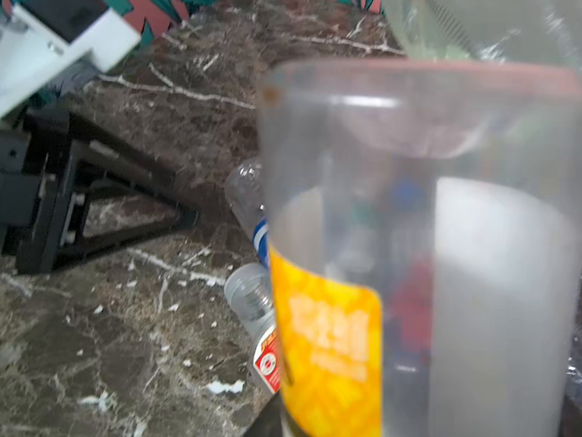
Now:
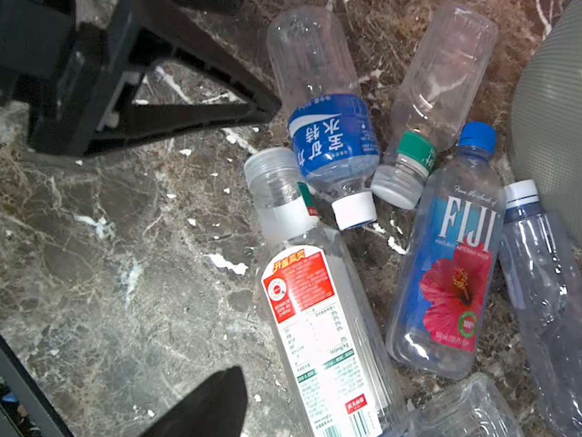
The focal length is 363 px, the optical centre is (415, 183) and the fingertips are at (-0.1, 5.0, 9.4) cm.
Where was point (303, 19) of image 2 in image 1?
[247, 167]
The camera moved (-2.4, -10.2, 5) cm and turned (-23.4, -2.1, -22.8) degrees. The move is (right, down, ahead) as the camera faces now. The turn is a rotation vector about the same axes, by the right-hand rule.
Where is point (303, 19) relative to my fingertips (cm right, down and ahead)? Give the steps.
Match in image 1: (247, 167)
Lens distortion: small, but non-square pixels can throw off triangulation
Depth by eye ≈ 27.3 cm
Right of the camera ≈ -8.4 cm
Down from the camera ≈ -11.6 cm
Offset = (right, down, depth) - fingertips = (-8.4, -11.6, 27.3) - (-0.1, 5.0, 9.4) = (-8.3, -16.6, 17.9) cm
Between the fingers? no
